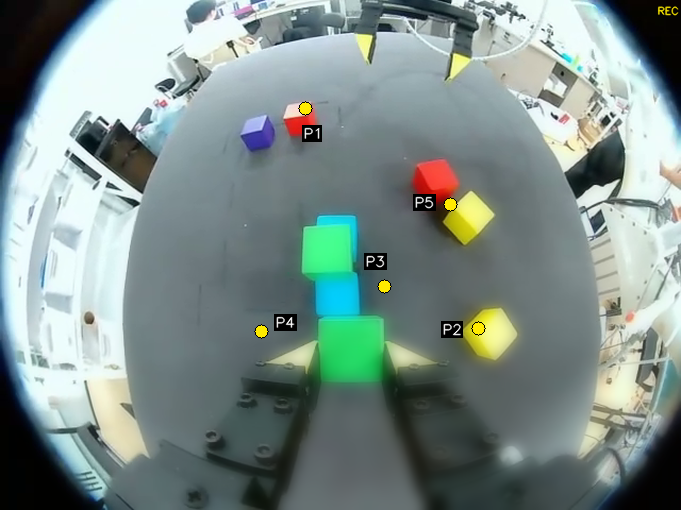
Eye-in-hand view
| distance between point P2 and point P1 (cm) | 28.3 |
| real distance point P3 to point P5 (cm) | 10.6 |
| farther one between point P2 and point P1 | point P1 |
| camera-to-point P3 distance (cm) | 18.7 |
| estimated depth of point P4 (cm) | 18.2 |
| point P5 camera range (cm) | 20.3 |
